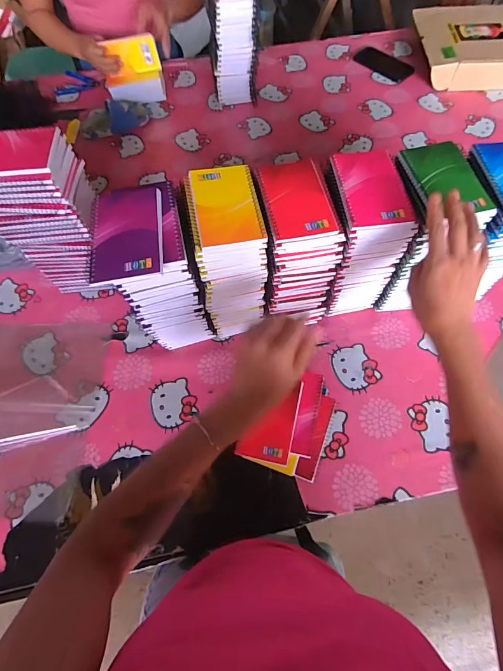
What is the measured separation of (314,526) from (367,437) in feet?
2.999

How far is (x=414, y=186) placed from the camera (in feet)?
1.511

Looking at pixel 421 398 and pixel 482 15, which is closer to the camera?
pixel 421 398

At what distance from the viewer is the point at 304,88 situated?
0.965m

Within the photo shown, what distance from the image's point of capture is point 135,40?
2.841 feet

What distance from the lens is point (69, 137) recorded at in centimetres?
91.0

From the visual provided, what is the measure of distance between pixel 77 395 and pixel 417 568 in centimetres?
131.8

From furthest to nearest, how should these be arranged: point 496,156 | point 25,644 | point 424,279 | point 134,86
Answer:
1. point 134,86
2. point 496,156
3. point 424,279
4. point 25,644

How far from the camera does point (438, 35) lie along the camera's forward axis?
2.995 ft

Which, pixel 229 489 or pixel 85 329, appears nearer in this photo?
pixel 229 489

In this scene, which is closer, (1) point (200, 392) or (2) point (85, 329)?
(1) point (200, 392)

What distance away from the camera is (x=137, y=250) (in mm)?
419

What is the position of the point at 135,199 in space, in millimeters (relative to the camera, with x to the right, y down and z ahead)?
(-146, -172, 451)

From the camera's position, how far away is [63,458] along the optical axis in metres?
0.598

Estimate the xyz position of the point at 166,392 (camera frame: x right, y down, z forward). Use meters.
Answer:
(-0.145, 0.097, 0.632)

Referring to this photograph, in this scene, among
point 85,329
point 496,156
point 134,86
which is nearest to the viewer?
point 496,156

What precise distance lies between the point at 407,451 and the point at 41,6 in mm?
1390

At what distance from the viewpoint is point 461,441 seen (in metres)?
0.382

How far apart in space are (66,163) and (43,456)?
0.453 meters

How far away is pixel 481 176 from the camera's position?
468mm

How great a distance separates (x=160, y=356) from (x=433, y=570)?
127.5cm

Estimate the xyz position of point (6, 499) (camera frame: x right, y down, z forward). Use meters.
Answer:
(-0.374, 0.250, 0.579)

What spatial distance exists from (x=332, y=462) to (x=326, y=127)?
31.50 inches
